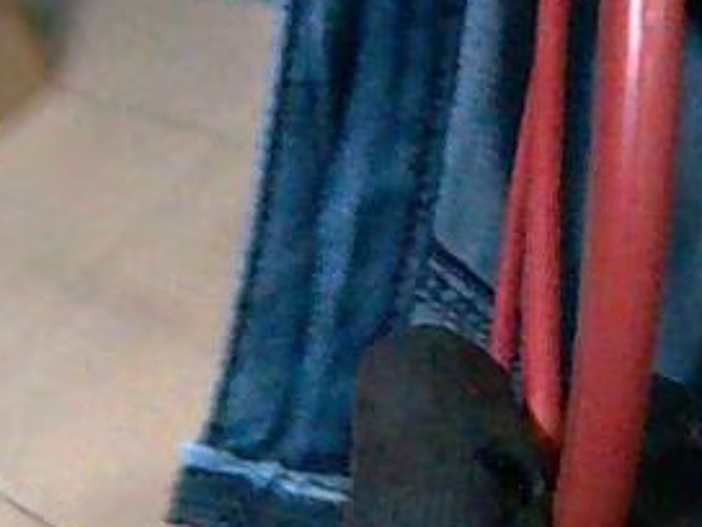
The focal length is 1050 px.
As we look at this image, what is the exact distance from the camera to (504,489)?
6.8cm

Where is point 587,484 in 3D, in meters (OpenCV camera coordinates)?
(0.015, 0.014, 0.064)

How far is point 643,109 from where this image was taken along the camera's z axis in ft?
0.195

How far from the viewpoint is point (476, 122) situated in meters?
0.146

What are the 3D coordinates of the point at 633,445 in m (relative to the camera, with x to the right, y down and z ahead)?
(0.017, 0.011, 0.063)

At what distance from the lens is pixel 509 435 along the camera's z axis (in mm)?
70

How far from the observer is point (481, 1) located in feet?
0.475

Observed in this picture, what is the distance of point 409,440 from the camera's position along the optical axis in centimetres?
7.0

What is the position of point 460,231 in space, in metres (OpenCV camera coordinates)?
(0.015, -0.004, 0.144)

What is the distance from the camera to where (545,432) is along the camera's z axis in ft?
0.256

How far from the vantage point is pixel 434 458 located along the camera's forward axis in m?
0.068

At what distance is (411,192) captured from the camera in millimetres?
145
